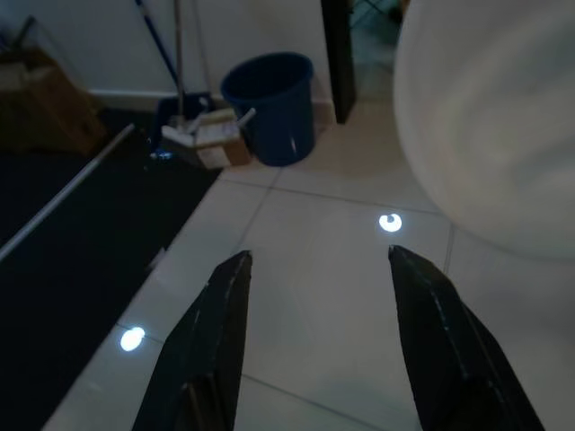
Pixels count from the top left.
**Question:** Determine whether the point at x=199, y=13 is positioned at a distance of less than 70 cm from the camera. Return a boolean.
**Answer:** False

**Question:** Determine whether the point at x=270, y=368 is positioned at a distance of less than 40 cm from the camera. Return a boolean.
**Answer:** False

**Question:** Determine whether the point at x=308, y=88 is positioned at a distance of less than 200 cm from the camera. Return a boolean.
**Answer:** True

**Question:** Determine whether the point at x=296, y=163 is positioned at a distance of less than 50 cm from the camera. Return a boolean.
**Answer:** False

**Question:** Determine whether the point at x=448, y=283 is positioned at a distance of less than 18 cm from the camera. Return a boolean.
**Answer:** True

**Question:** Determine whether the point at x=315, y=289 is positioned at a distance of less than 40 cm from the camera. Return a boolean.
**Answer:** False

